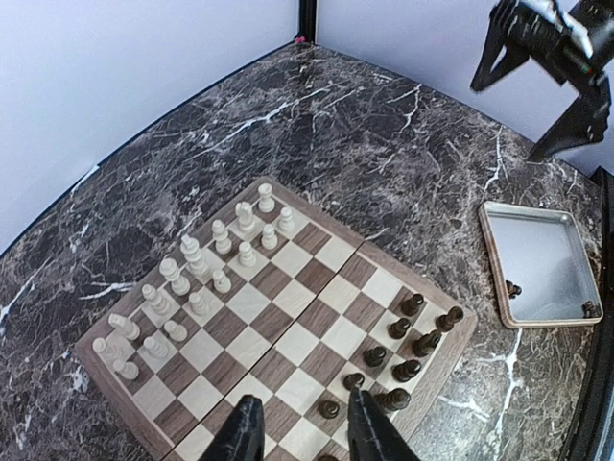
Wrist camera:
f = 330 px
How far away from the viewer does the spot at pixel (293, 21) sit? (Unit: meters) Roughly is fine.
0.66 m

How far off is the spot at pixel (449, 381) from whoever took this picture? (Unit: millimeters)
273 mm

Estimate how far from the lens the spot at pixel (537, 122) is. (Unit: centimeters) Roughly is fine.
51 cm

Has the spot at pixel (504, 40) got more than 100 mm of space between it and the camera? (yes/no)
yes

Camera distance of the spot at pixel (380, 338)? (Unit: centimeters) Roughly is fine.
28 cm

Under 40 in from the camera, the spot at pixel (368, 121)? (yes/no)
yes

